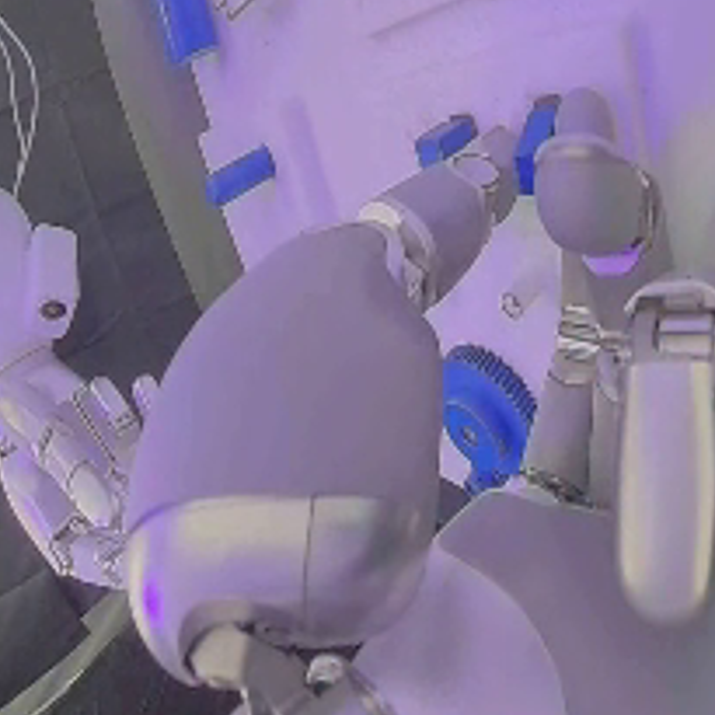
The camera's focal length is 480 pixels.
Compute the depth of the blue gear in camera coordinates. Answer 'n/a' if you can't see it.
about 8.3 in
